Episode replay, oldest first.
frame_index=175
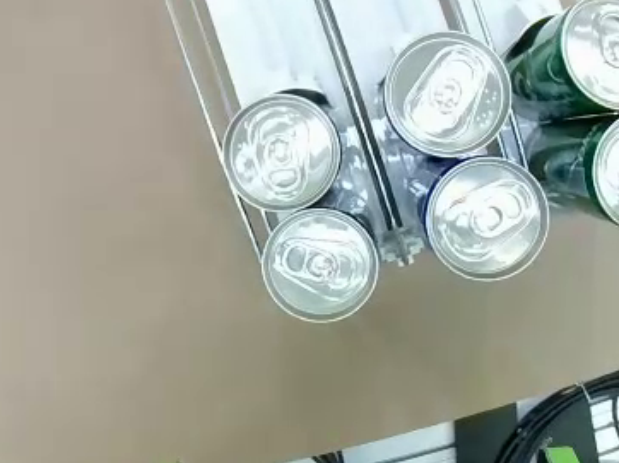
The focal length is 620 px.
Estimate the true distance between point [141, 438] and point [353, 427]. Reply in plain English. About 15.9cm.
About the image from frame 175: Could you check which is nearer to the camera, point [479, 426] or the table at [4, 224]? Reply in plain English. That's the table at [4, 224].
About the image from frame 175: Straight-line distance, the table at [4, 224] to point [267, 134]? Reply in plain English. 25.7cm
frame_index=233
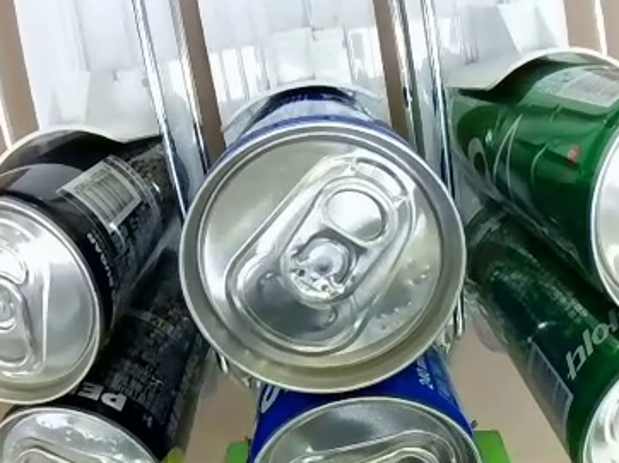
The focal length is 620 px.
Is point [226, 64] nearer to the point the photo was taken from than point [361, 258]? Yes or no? No
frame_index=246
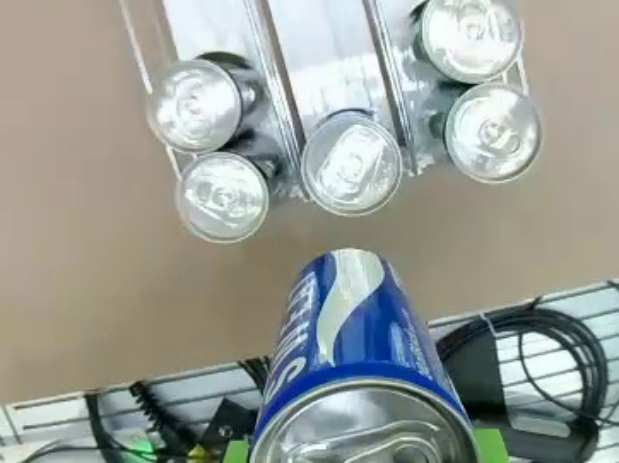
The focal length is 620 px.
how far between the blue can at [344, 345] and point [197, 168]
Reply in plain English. Close to 22.1cm.
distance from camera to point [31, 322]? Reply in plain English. 51.3cm, roughly.
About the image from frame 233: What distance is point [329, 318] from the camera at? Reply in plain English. The depth is 11.0cm.
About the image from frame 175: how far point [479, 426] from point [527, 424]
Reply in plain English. It comes to 4.6cm.
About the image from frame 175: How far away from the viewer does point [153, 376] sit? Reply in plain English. Its depth is about 42.4cm.
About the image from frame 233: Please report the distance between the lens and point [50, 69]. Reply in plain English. 22.5cm, roughly.
